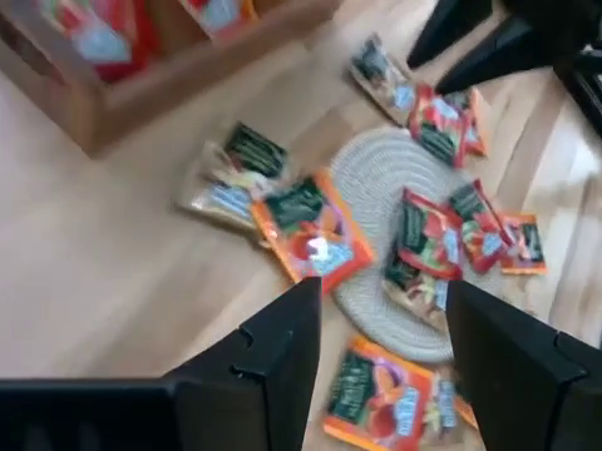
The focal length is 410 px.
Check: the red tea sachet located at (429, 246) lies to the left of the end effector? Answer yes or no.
No
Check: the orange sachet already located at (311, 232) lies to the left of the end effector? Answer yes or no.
Yes
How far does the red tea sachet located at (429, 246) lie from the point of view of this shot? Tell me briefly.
Close to 32.9 cm.
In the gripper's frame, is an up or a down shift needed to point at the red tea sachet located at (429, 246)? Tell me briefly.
Go down.
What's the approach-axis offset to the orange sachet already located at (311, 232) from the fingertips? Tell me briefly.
Approximately 16.2 cm.
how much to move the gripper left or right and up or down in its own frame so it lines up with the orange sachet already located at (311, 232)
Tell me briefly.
Move 4.0 cm to the left and 4.1 cm down.
